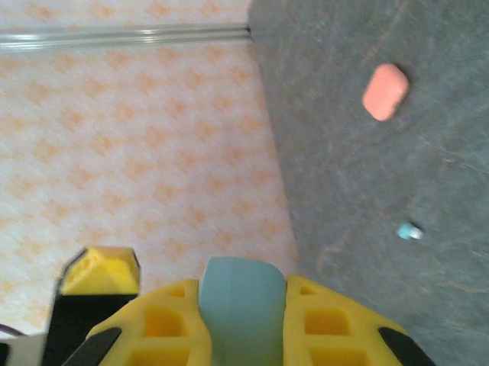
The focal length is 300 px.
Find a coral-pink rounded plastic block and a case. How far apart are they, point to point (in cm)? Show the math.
Coral-pink rounded plastic block: pixel (384, 92), depth ≈ 33.2 cm
Case: pixel (244, 305), depth ≈ 7.7 cm
Offset across the image ≈ 20.2 cm
Depth offset = 33.2 − 7.7 = 25.5 cm
Distance = √(offset across the image² + depth offset²) = √(20.2² + 25.5²) = 32.5 cm
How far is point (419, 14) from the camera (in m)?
0.294
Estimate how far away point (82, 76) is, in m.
0.723
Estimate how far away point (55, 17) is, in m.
0.655
